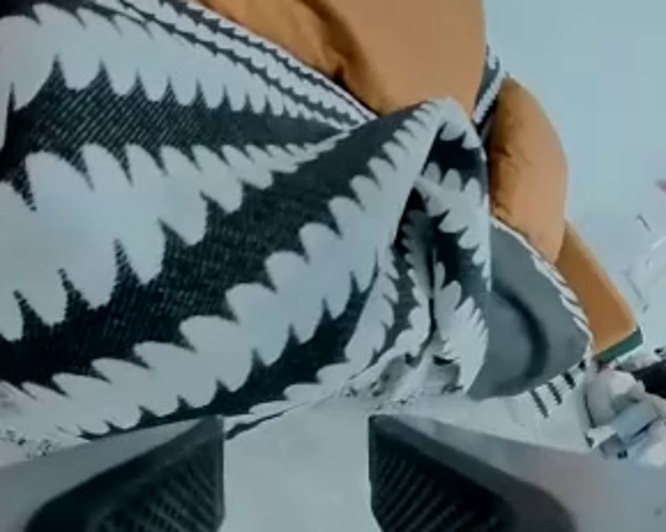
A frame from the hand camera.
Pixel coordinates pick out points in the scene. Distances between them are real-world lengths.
Determine the distance from the point at column 413, row 378 to the point at column 547, row 109. A rough figure will do. -> Roughly 114 centimeters.
Is the point at column 413, row 378 nearer the camera than the point at column 547, row 109 is? -> Yes
Determine the distance from the point at column 473, row 256 to the point at column 217, row 40. A rough figure will do. -> About 27 centimeters.
Need to know the nearer one: the point at column 538, row 328 or the point at column 217, row 40. -> The point at column 217, row 40, it seems.
